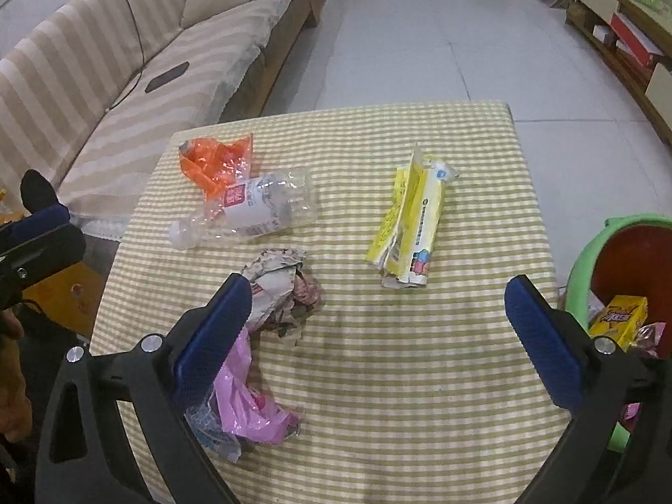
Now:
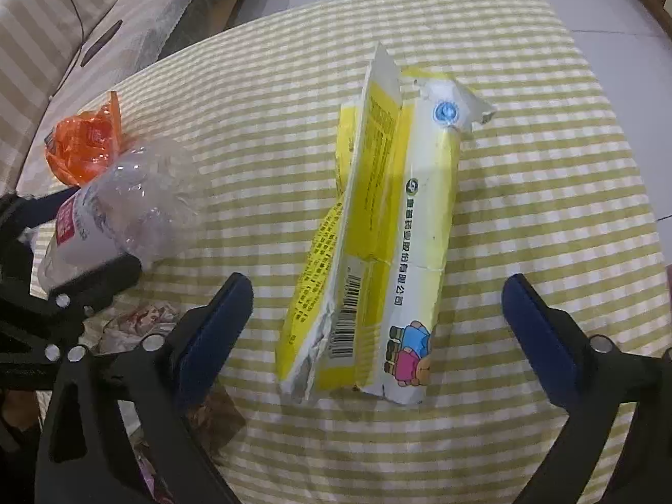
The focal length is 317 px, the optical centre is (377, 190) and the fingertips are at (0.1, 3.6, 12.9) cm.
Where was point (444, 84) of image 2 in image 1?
[441, 163]
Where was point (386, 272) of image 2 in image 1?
[413, 233]
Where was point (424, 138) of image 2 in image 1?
[431, 184]
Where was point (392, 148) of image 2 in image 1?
[418, 187]
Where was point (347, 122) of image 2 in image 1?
[399, 175]
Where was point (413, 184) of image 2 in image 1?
[425, 201]
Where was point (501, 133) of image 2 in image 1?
[466, 187]
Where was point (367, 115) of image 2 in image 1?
[411, 173]
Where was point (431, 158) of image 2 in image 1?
[433, 192]
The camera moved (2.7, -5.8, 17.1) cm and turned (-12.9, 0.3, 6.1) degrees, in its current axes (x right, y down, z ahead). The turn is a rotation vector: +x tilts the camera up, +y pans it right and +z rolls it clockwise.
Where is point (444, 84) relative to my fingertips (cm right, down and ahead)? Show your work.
Match in image 1: (441, 163)
Lens distortion: small
Without the rotation = (441, 163) rotated by (12.9, -0.3, -6.1) degrees = (435, 82)
Disparity in x = 435 - 444 = -9 px, too small to triangulate
Depth by eye ~ 11.6 cm
Right of the camera ~ 2.6 cm
Down from the camera ~ -4.1 cm
From the fingertips = (right, down, depth) - fingertips = (2.6, -4.1, 11.6) - (0.1, 3.6, 12.9) = (2.5, -7.7, -1.3) cm
Would closing now pinch that exact spot? no
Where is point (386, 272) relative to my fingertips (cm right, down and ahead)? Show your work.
Match in image 1: (413, 233)
Lens distortion: small
Without the rotation = (413, 233) rotated by (12.9, -0.3, -6.1) degrees = (412, 157)
Disparity in y = 157 - 272 = -115 px
Pixels from centre = 157 - 190 = -33 px
Depth = (focal length * move down - pixels from centre * move ahead) / disparity = (317 * (-5.8) - (-33) * 17.1) / (-115) = (-1838.6 - (-564.3)) / (-115) = -1274.3 / (-115) = 11.1 cm
Right of the camera = (x - centre x) * depth / focal length = (386 - 377) * 11.1 / 317 = 0.3 cm
Down from the camera = (y - centre y) * depth / focal length = (272 - 190) * 11.1 / 317 = 2.9 cm
From the fingertips = (right, down, depth) - fingertips = (0.3, 2.9, 11.1) - (0.1, 3.6, 12.9) = (0.2, -0.7, -1.8) cm
Would closing now pinch that exact spot? maybe
